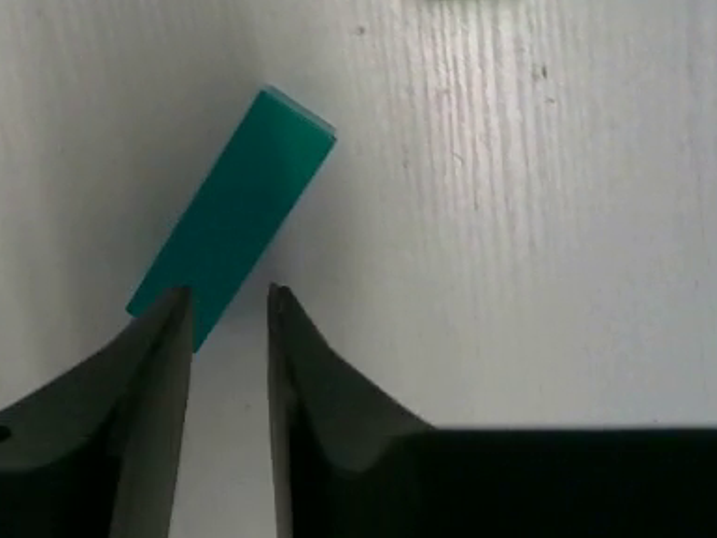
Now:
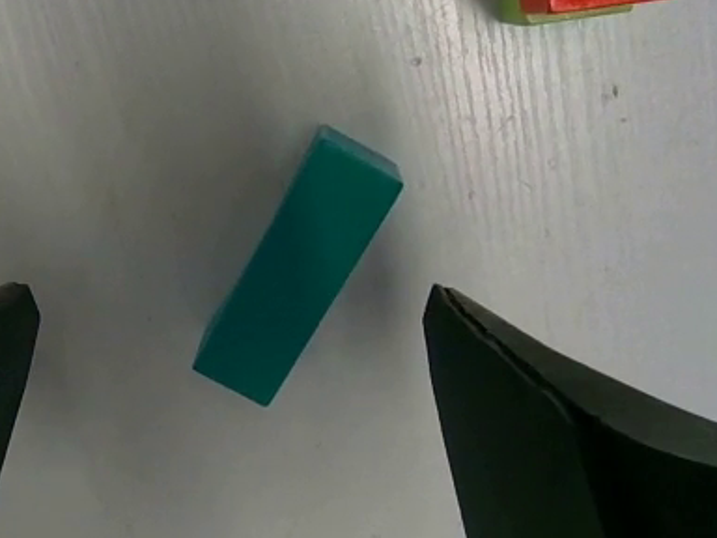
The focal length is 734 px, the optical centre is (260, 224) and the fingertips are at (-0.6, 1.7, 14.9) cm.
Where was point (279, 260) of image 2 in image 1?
[214, 207]
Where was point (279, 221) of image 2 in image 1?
[216, 173]
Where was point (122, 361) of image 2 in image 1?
[60, 305]
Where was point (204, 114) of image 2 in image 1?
[155, 67]
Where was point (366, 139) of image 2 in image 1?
[308, 101]
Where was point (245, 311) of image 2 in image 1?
[179, 254]
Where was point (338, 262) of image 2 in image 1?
[270, 213]
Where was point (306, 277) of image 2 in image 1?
[238, 228]
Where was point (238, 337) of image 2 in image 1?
[170, 282]
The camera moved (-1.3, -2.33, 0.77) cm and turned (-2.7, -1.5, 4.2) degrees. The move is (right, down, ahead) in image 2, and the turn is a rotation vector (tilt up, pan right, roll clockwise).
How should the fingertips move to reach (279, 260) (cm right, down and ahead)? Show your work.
Same point in image 1: (214, 207)
Lens distortion: small
Corrected for the turn = (214, 207) rotated by (2.7, 1.5, -4.2) degrees = (231, 175)
Parallax in y = 175 - 260 = -85 px
Pixels from centre = 175 - 224 = -49 px
Depth = (focal length * move down - pixels from centre * move ahead) / parallax = (734 * (-2.33) - (-49) * 0.77) / (-85) = (-1710.22 - (-37.73)) / (-85) = -1672.49 / (-85) = 19.7 cm
Right of the camera = (x - centre x) * depth / focal length = (279 - 260) * 19.7 / 734 = 0.5 cm
Down from the camera = (y - centre y) * depth / focal length = (260 - 224) * 19.7 / 734 = 1.0 cm
Offset = (right, down, depth) - fingertips = (0.5, 1.0, 19.7) - (-0.6, 1.7, 14.9) = (1.1, -0.7, 4.8) cm
Between the fingers? no
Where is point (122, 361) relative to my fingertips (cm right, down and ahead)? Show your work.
Same point in image 1: (60, 305)
Lens distortion: small
Corrected for the turn = (60, 305) rotated by (2.7, 1.5, -4.2) degrees = (86, 283)
Parallax in y = 283 - 361 = -78 px
Pixels from centre = 283 - 224 = 59 px
Depth = (focal length * move down - pixels from centre * move ahead) / parallax = (734 * (-2.33) - 59 * 0.77) / (-78) = (-1710.22 - 45.43) / (-78) = -1755.65 / (-78) = 22.5 cm
Right of the camera = (x - centre x) * depth / focal length = (122 - 260) * 22.5 / 734 = -4.2 cm
Down from the camera = (y - centre y) * depth / focal length = (361 - 224) * 22.5 / 734 = 4.2 cm
Offset = (right, down, depth) - fingertips = (-4.2, 4.2, 22.5) - (-0.6, 1.7, 14.9) = (-3.6, 2.5, 7.6) cm
Between the fingers? no
